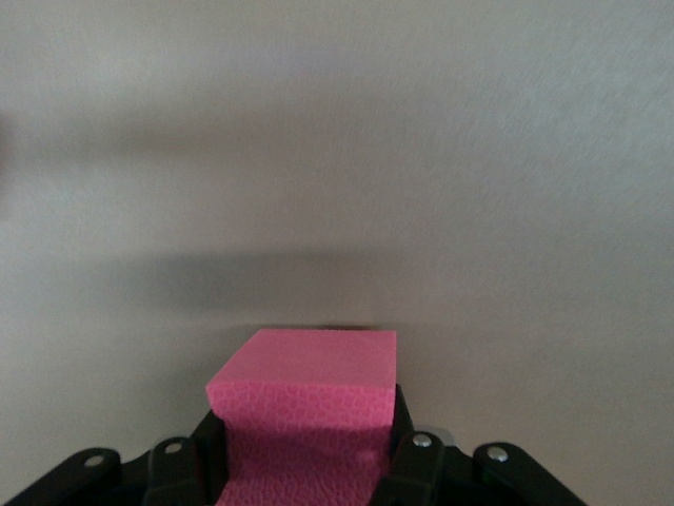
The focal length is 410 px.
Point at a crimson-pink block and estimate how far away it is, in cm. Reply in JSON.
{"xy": [302, 400], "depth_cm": 12.6}
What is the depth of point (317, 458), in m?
0.128
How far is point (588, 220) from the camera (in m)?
0.178
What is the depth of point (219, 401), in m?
0.128
